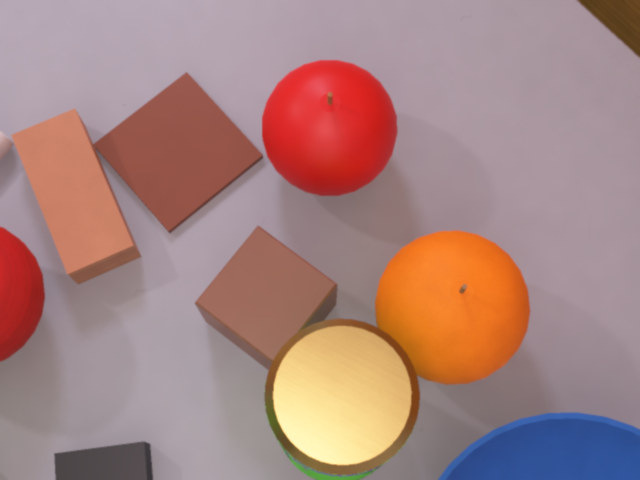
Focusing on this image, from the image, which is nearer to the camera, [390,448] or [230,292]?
[390,448]

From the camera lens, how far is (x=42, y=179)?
0.53m

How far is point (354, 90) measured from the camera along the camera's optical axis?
1.640 feet

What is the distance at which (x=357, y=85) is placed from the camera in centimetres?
50.2

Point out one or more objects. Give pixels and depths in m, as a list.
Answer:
- cube (266, 297): 0.485 m
- tile (178, 152): 0.557 m

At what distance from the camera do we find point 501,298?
0.47 metres

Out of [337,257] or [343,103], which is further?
[337,257]

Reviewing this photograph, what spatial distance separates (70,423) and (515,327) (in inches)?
9.57

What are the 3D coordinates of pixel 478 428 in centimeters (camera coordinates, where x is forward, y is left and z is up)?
(51.8, -8.6, -10.2)

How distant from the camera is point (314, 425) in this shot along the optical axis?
1.307 feet

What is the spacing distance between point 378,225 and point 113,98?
17.6 cm

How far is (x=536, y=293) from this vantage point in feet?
1.77

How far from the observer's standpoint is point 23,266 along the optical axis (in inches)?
19.21

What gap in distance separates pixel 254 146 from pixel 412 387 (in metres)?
0.21

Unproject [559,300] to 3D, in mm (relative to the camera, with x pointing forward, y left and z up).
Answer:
(537, -135, -34)

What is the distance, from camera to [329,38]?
58.2cm

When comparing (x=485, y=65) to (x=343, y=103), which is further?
(x=485, y=65)

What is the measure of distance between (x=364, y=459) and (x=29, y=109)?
309mm
